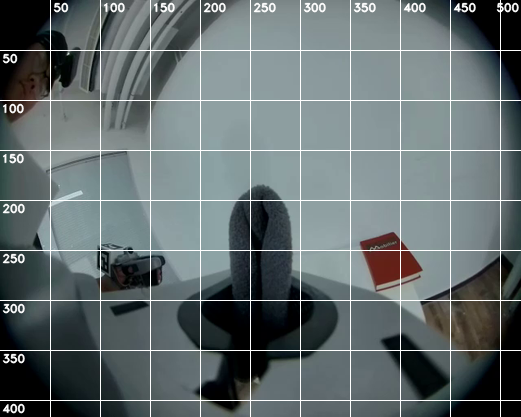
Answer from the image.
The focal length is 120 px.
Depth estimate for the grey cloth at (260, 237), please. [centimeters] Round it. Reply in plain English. 7 cm, roughly.
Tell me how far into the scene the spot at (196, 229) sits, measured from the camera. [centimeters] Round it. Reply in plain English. Roughly 95 cm from the viewpoint.
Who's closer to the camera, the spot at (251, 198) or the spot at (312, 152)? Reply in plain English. That's the spot at (251, 198).
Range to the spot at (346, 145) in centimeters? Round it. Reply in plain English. Approximately 40 cm.
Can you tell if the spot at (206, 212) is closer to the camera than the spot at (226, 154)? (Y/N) N
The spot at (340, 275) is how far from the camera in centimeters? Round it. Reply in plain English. 40 cm from the camera.
